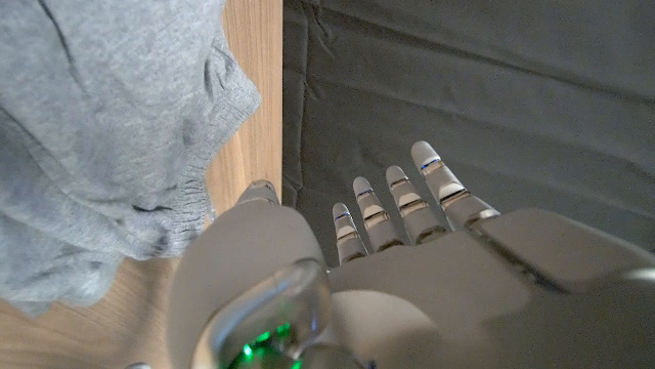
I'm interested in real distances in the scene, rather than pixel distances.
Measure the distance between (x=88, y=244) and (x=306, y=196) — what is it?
492 mm

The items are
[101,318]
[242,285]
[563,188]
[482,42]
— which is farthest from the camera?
[563,188]

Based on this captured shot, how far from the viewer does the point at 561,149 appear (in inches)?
14.29

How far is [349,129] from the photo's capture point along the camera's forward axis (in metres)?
0.465

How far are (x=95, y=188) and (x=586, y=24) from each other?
522 mm

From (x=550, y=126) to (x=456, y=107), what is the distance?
0.137m

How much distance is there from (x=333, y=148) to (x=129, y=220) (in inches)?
14.97

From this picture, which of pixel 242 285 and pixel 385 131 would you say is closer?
pixel 242 285

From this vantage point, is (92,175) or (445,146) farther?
(445,146)

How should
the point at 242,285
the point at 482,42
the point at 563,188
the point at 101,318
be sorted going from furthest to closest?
1. the point at 563,188
2. the point at 482,42
3. the point at 101,318
4. the point at 242,285

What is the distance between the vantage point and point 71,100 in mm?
141

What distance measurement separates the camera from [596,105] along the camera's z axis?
1.034 ft

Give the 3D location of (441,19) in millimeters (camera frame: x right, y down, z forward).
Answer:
(156, -222, 312)

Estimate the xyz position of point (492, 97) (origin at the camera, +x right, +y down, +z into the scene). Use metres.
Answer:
(0.254, -0.138, 0.350)

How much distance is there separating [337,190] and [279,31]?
33.8cm

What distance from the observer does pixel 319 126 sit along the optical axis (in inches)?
18.94

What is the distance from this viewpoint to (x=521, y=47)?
30.3 centimetres

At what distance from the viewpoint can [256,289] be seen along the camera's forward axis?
47 mm

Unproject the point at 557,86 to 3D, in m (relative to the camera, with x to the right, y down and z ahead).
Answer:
(0.319, -0.140, 0.317)

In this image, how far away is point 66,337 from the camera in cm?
18.1

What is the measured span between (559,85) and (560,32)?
65mm

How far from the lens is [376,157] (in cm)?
48.9

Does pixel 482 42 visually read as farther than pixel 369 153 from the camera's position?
No
